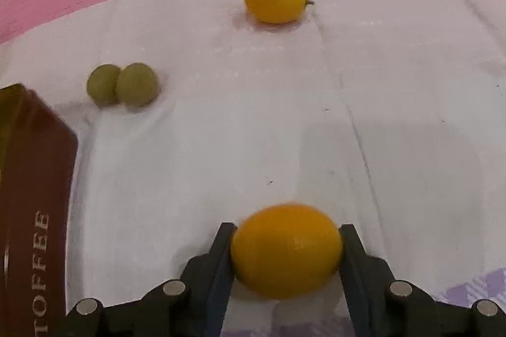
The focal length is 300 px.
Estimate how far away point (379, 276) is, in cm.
8.4
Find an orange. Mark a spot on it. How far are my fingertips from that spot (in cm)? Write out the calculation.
Where the fingertips would meet: at (286, 231), depth ≈ 13.1 cm
Orange: at (286, 248), depth ≈ 9.5 cm
Ahead = object depth - fingertip depth = 9.5 - 13.1 = -3.6 cm
Right of the fingertips ≈ 0.0 cm
Down from the fingertips ≈ -0.3 cm
Distance = √(ahead² + right² + down²) = √((-3.6)² + 0.0² + (-0.3)²) = 3.6 cm
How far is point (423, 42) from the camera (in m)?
0.18
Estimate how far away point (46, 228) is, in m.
0.10
